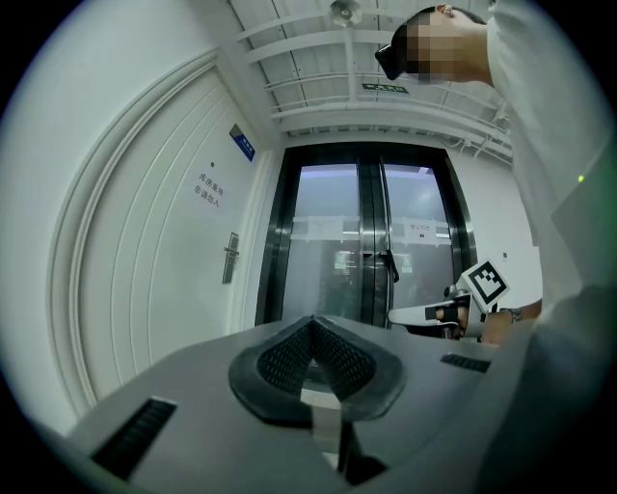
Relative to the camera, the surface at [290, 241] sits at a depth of 1.35 m.
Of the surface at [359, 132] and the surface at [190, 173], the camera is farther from the surface at [359, 132].
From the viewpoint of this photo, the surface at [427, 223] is 1.10 m away.
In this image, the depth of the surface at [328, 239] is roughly 1.28 m.
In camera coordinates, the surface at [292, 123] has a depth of 1.25 m.
